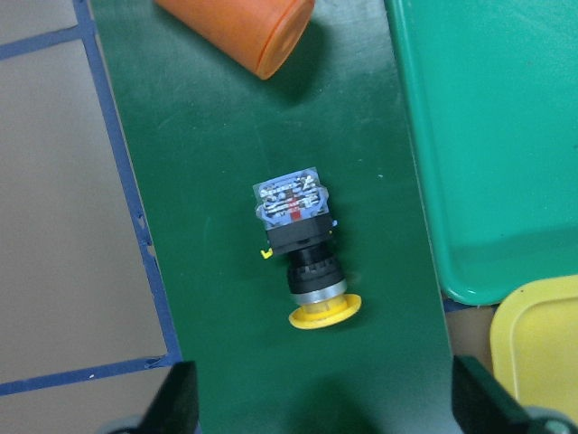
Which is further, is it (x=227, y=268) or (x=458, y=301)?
(x=458, y=301)

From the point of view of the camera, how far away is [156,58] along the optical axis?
219 millimetres

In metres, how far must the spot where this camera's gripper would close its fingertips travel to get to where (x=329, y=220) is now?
0.074

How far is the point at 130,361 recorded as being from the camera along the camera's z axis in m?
0.315

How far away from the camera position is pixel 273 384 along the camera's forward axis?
23.6 centimetres

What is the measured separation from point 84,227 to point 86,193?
24 mm

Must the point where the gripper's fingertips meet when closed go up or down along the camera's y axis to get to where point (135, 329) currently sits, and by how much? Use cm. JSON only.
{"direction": "down", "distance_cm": 2.6}

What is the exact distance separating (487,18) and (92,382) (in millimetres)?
380

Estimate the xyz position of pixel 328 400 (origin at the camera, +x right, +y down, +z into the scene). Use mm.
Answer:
(21, 103, 236)

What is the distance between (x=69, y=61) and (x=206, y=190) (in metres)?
0.158

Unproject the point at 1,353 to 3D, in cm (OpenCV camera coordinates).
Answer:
(-22.3, 10.5, 32.1)

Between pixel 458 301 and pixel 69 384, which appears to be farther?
pixel 69 384

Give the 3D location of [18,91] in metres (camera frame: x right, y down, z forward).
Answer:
(-0.193, -0.089, 0.296)

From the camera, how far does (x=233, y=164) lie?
0.731 ft

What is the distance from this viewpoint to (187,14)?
7.68 inches

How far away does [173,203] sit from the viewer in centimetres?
22.6

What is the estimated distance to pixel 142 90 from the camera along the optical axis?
0.724ft

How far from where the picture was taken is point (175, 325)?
0.233 meters

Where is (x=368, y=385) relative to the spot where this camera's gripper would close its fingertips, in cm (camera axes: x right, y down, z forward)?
(3.2, 3.6, 7.3)

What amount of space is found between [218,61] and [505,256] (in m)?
0.226

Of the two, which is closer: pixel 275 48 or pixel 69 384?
pixel 275 48

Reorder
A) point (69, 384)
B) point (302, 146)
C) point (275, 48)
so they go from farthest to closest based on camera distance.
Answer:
point (69, 384) → point (302, 146) → point (275, 48)

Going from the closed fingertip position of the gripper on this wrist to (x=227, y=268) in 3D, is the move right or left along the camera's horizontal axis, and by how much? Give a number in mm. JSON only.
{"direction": "left", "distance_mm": 46}

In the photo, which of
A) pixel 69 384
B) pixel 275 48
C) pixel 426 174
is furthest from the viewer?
pixel 69 384

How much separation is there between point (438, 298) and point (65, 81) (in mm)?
283

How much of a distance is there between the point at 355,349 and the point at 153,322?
0.158 meters

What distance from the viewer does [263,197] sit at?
208mm
